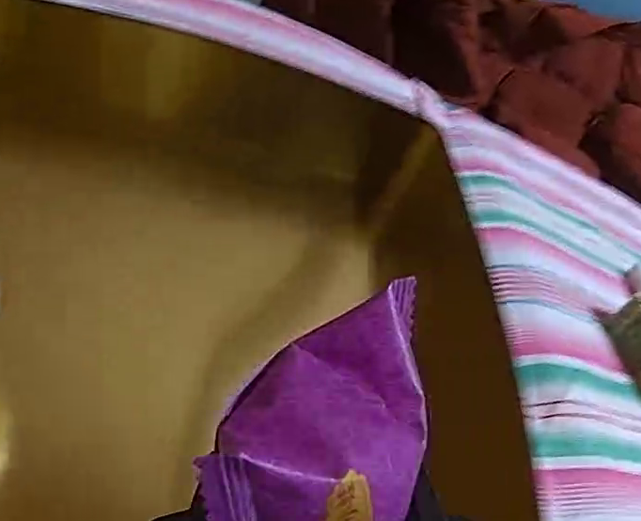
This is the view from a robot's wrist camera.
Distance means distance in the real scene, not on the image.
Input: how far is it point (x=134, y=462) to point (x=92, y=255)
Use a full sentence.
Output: The Euclidean distance from point (x=134, y=462) to point (x=92, y=255) measures 0.088 metres.
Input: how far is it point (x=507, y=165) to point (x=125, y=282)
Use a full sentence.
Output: The Euclidean distance from point (x=507, y=165) to point (x=125, y=282) measures 0.338 metres.
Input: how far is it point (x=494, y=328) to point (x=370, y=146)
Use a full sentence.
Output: The Euclidean distance from point (x=494, y=328) to point (x=370, y=146) measures 0.145 metres.
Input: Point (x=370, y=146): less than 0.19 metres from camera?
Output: no
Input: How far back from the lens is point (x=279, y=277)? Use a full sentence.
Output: Point (x=279, y=277) appears at a camera distance of 0.244 metres.
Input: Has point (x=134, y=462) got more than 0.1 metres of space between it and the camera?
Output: yes
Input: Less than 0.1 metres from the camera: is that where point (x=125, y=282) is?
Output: no
